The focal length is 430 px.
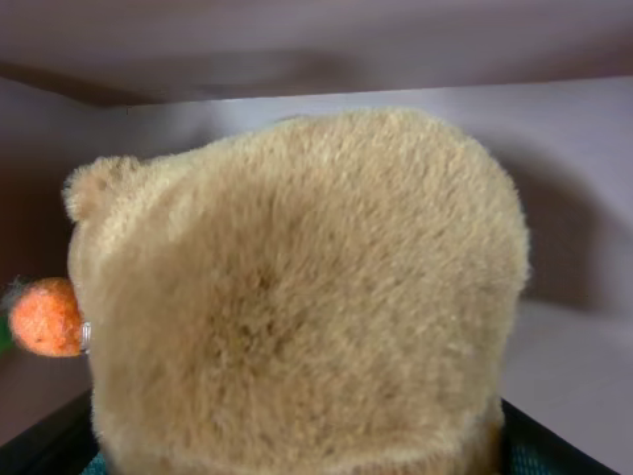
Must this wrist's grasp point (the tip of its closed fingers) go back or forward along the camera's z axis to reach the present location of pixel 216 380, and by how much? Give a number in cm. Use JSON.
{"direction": "back", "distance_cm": 3.3}

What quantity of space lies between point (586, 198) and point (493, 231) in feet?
0.24

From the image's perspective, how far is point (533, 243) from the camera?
4.98 inches

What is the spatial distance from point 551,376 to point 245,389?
0.11m

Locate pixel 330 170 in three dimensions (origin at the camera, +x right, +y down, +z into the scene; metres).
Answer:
(0.002, -0.011, 0.068)

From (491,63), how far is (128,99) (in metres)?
0.11

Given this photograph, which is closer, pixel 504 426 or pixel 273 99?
pixel 504 426

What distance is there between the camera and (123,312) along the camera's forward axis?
0.07m

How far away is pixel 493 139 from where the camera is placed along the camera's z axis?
0.12 metres

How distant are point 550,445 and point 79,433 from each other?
72mm

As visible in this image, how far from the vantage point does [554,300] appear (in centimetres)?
12.7

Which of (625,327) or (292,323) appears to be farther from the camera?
(625,327)

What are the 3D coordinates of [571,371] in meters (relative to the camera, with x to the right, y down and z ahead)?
(0.074, 0.039, 0.128)

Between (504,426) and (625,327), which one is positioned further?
(625,327)

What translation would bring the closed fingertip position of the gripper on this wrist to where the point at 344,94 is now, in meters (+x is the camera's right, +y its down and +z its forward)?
(0.014, -0.078, 0.036)

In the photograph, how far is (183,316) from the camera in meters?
0.06

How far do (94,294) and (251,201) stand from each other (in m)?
0.03

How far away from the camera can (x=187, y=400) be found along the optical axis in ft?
0.20

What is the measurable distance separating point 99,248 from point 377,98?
0.09 meters

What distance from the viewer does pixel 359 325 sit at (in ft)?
0.21

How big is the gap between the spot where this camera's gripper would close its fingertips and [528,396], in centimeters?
7.9

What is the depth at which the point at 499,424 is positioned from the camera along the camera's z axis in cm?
6.9

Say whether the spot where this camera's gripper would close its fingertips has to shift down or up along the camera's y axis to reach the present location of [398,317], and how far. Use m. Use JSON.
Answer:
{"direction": "up", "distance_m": 0.023}

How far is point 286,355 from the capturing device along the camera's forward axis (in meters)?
0.06

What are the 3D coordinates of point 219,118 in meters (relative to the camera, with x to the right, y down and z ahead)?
(-0.032, -0.039, 0.137)
